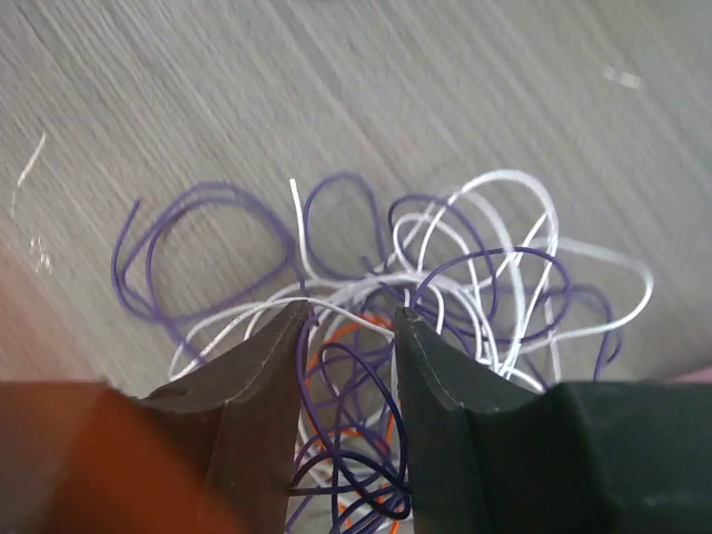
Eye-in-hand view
Q: what's the real distance the spot at pixel <528, 350> to the spot at pixel <306, 276>
Report lengths in cm. No need to be exact. Say it as you would aloud.
A: Eleven centimetres.
Q: So how far away from us is the spot at pixel <462, 73> in this picture? Report lengths in cm. No need to be exact. Say it as you would aloud.
A: Twenty-two centimetres.
Q: what is the distance from camera to the spot at pixel <663, 231> minus the distance to the spot at pixel <357, 435>
Report lengths in cm. No need to be exact. Say it as you would aloud.
A: Five centimetres.
Q: Give me the range from the camera to the spot at pixel <446, 116>. Report lengths in cm. No need to be exact. Say it as you would aloud.
A: Twenty-one centimetres.
Q: How far off is the spot at pixel <528, 350> from whoever took this picture? Report lengths in cm. No need to be exact. Say it as you would aloud.
A: Twenty centimetres.
Q: If I'm looking through this camera, how far away is the spot at pixel <306, 276>? Report lengths in cm. No need to be exact. Say it as you would aloud.
A: Nineteen centimetres.
Q: What's the depth to the spot at pixel <574, 58>? Report lengths in cm. No need to be exact. Say it as you would aloud.
A: Twenty-three centimetres.
